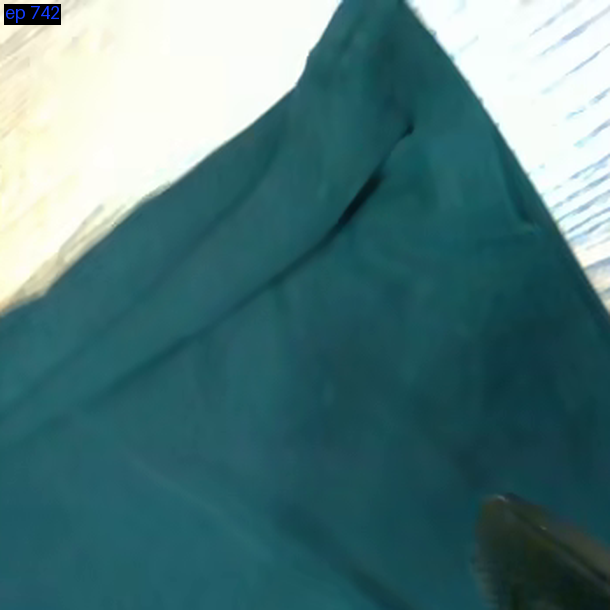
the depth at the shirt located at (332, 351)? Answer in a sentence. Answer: I'd estimate 23.4cm.
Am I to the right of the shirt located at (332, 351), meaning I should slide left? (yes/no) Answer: no
